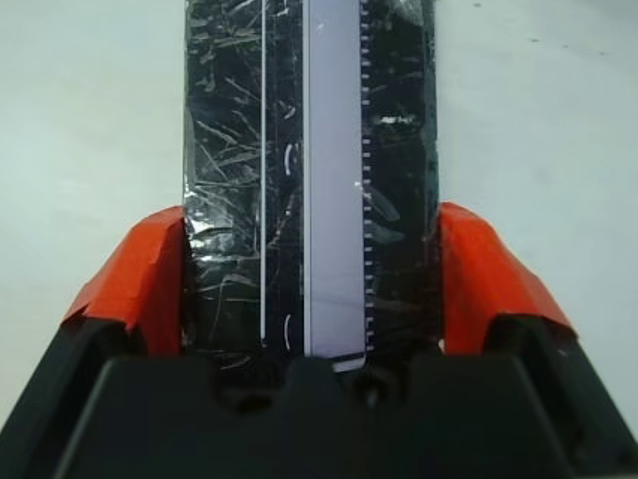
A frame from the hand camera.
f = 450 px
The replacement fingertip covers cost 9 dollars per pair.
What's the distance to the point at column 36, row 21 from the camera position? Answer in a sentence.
It's 17.6 centimeters away.
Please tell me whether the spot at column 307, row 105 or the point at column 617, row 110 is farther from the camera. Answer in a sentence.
It's the point at column 617, row 110.
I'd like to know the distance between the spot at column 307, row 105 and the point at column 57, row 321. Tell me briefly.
Approximately 9.2 centimeters.
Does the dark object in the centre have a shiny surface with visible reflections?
Yes, it does
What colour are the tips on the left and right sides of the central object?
Orange-red
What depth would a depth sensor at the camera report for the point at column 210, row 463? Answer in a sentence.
That's 4.7 centimeters.
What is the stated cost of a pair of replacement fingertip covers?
A pair of replacement fingertip covers costs 9 dollars.
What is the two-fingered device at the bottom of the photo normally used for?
Gripping objects
